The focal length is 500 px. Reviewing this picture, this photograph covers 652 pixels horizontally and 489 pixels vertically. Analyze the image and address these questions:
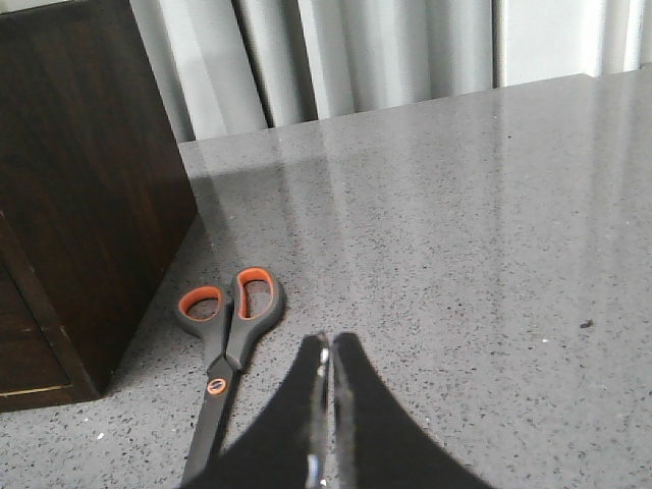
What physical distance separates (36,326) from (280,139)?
1.517ft

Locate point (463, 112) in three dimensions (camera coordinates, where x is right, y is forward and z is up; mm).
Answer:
(173, 649, 157)

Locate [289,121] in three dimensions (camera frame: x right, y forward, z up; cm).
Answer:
(-5.9, 73.3, 16.5)

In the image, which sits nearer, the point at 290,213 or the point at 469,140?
the point at 290,213

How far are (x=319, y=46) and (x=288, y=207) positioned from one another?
0.29m

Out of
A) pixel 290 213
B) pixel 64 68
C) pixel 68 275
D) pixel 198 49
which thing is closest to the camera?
pixel 68 275

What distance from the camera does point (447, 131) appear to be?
0.60 metres

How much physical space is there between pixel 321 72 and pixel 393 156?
0.666ft

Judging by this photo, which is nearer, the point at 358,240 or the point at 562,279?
the point at 562,279

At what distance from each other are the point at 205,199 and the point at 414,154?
0.24 metres

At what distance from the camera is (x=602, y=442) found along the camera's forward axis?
0.22 m

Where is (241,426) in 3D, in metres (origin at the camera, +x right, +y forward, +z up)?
(-0.047, 0.265, -0.102)

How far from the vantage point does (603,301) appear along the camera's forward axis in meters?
0.30

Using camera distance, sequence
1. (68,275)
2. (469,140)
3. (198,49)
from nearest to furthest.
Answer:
(68,275) < (469,140) < (198,49)

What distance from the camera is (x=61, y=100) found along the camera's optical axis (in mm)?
300

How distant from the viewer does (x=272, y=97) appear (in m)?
0.71

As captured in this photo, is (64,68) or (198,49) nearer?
(64,68)

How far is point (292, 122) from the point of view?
73.6 cm

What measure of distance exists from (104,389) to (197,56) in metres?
0.51

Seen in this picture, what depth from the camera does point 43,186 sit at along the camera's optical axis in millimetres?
271

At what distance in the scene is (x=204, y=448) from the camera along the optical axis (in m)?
0.25

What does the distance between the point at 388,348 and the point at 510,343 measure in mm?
69

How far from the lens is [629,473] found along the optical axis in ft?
0.69
